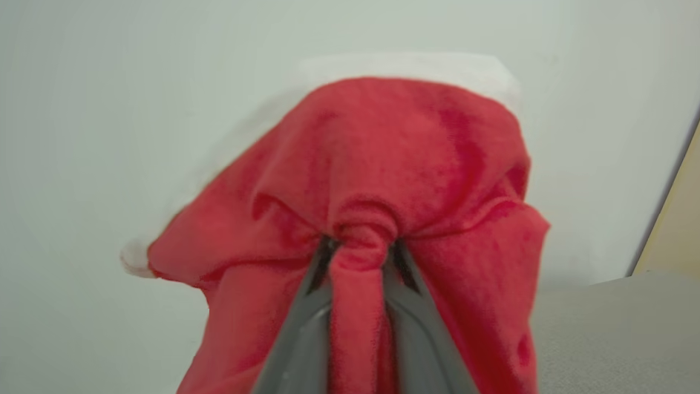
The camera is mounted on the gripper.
From where the picture was taken, the point at (200, 47) is about 525 millimeters away.
From where the picture was taken, the point at (34, 295) is about 512 millimeters away.
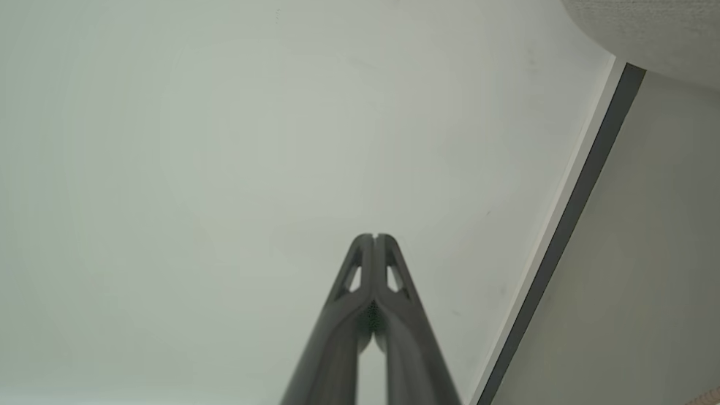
From where the picture was taken, the point at (363, 105) is about 609 millimeters away.
From where the picture was taken, the point at (539, 253) is about 743 millimeters away.
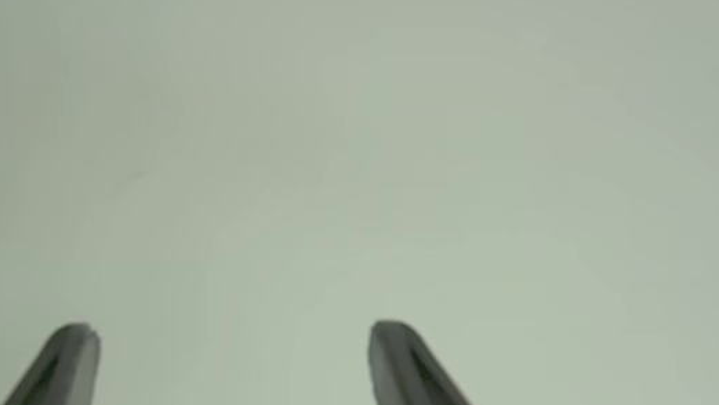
From where the picture was taken, the point at (199, 119) is about 629 millimeters away.
From where the picture was taken, the point at (715, 372) is about 780 millimeters away.
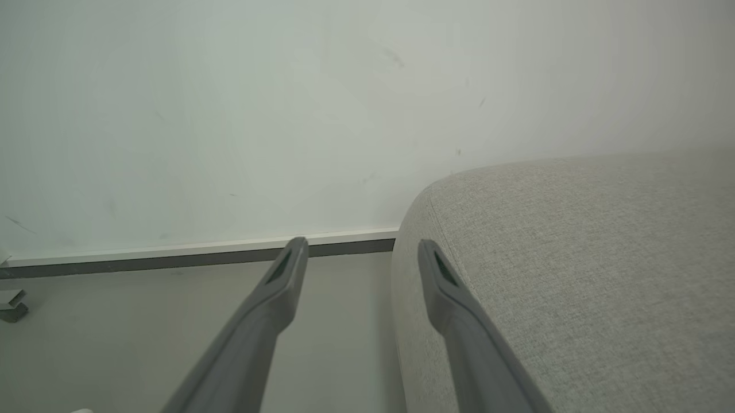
From where the picture was taken, the point at (123, 382) is about 493 millimeters away.
From where the picture was taken, the point at (458, 214) is about 274 millimeters away.
